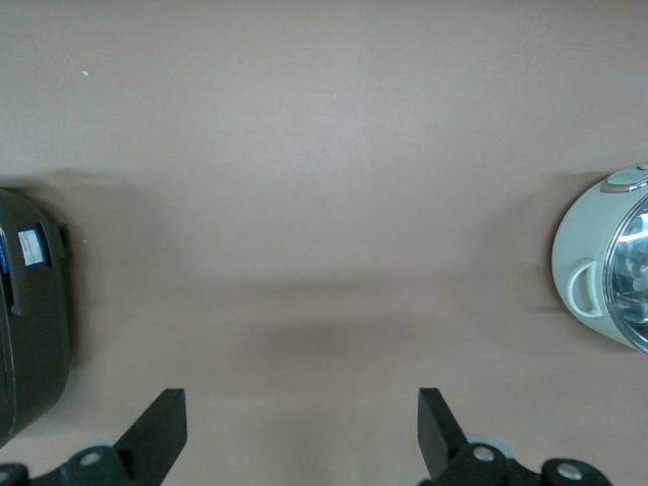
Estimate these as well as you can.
Camera distance of the pot @ 609,268 in mm? Answer in JSON. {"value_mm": 466}
Which object, point 409,77 or point 40,433, has more distance to the camera? Answer in JSON. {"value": "point 40,433"}
please estimate depth for point 144,290
I need it in mm. Answer in JSON. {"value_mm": 615}
I want to know how far point 107,308 is from the camera. I need it in mm. Answer in JSON. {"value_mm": 620}
What distance separates point 418,189 from the camera in mm? Answer in JSON. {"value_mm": 585}
is the camera less than 200 mm away from point 545,370
Answer in JSON. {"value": false}
